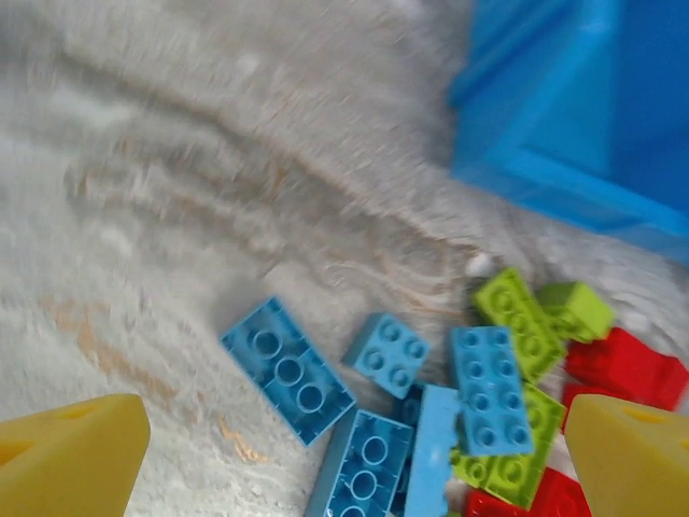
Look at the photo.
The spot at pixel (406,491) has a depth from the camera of 19.6 centimetres.
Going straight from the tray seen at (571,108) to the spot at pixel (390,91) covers 14.1 centimetres.
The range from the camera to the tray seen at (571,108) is 30.0 centimetres.
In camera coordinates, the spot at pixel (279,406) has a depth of 19.4 centimetres.
